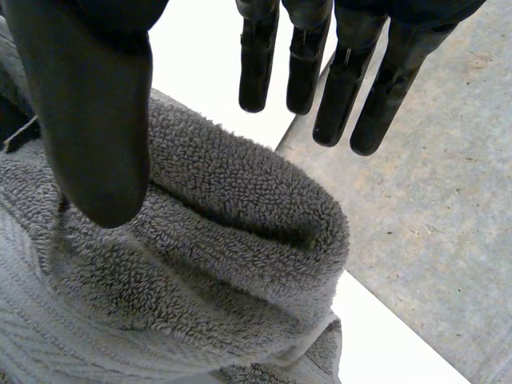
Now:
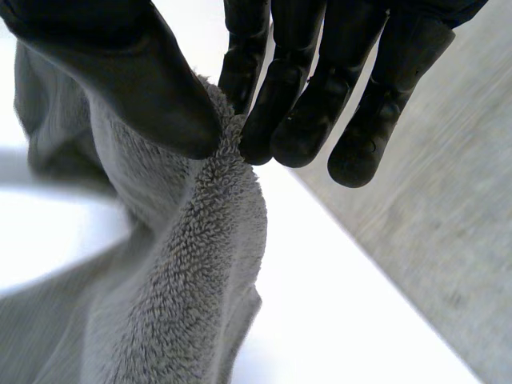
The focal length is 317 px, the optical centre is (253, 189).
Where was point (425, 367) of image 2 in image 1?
out of view
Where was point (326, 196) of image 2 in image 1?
[407, 305]
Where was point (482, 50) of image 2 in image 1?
out of view
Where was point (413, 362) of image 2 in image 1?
out of view
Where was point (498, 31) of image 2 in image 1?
out of view
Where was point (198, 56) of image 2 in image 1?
[222, 114]
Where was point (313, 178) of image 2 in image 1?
[381, 275]
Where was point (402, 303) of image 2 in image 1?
out of view
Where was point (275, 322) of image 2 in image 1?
out of view
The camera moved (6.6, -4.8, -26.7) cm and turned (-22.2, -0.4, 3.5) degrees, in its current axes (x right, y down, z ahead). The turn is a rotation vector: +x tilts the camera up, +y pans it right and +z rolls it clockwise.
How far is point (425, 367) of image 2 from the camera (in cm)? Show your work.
Match in image 1: out of view, so can't triangulate
Estimated depth ≈ 50.9 cm
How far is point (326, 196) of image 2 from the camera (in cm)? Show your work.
Match in image 1: (407, 305)
Lens distortion: small
Corrected for the turn = (407, 305) rotated by (22.2, 0.4, -3.5) degrees = (404, 169)
Parallax in x = 404 − 326 = 78 px
Pixels from centre = 404 − 253 = 151 px
Depth = (focal length × move right − pixels from centre × move ahead) / parallax = (317 × 6.6 − 151 × (-26.7)) / 78 = (2092.2 − (-4031.7)) / 78 = 6123.9 / 78 = 78.5 cm
